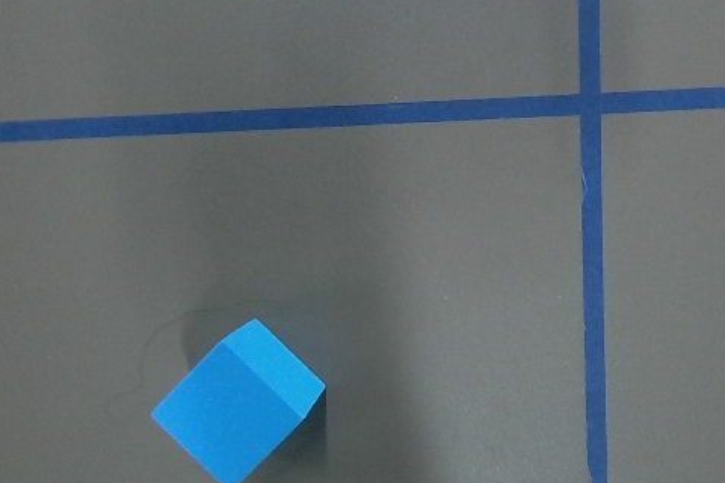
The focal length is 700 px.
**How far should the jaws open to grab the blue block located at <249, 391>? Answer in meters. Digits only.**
0.064

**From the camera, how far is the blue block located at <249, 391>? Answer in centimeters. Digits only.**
30.3

